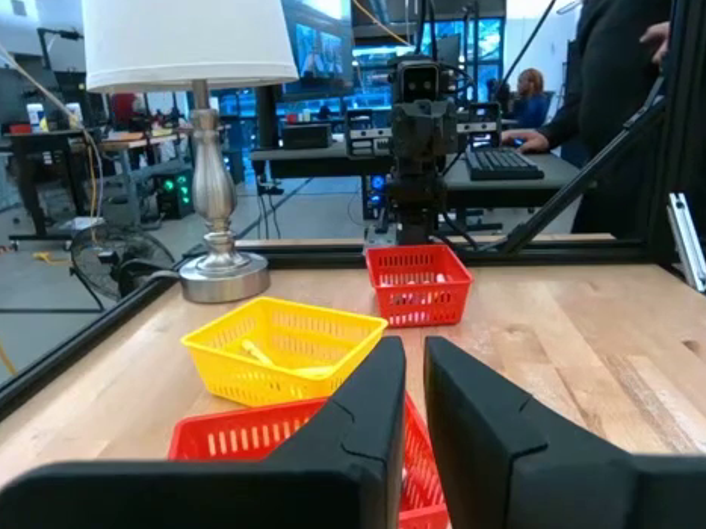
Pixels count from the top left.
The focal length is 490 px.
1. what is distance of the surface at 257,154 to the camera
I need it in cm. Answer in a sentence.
The camera is 119.1 centimetres from the surface at 257,154.
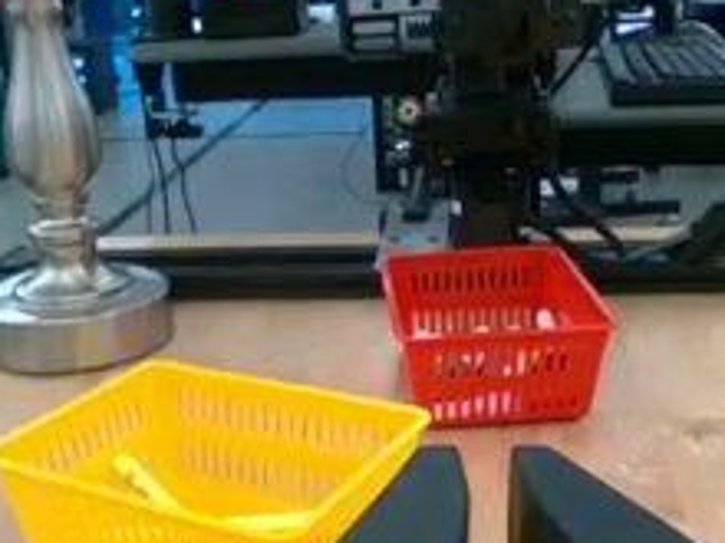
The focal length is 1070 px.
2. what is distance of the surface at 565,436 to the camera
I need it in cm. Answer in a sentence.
The camera is 55.0 centimetres from the surface at 565,436.
